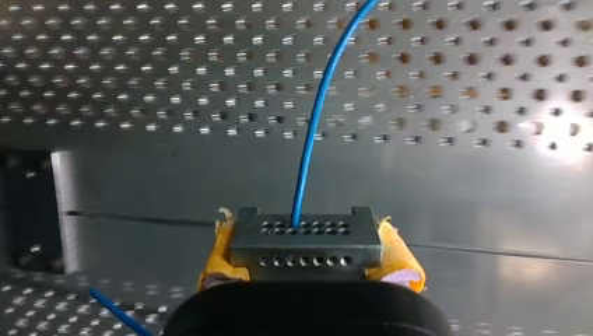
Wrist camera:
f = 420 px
- I'd like the distance from the camera to the perforated metal table at 141,77.
A. 9 centimetres
B. 13 centimetres
C. 20 centimetres
D. 29 centimetres
- D. 29 centimetres
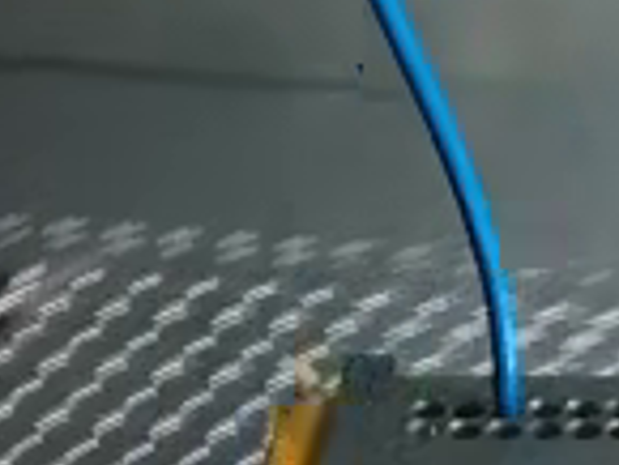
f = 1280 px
- I'd like the distance from the camera to the point at 91,309.
A. 75 centimetres
B. 46 centimetres
- B. 46 centimetres
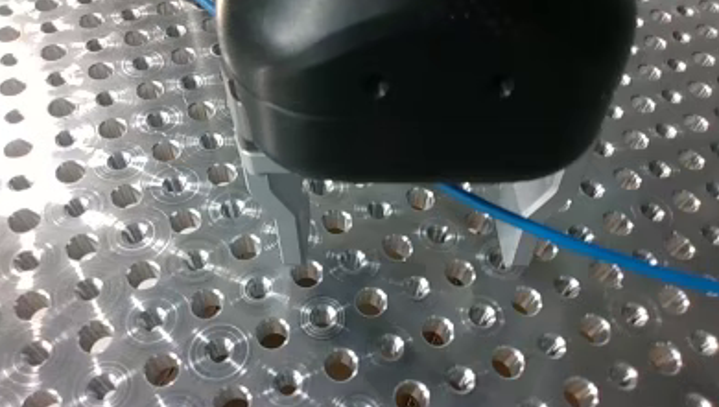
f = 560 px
- I'd like the distance from the camera to the point at 277,275.
A. 28 centimetres
B. 16 centimetres
- B. 16 centimetres
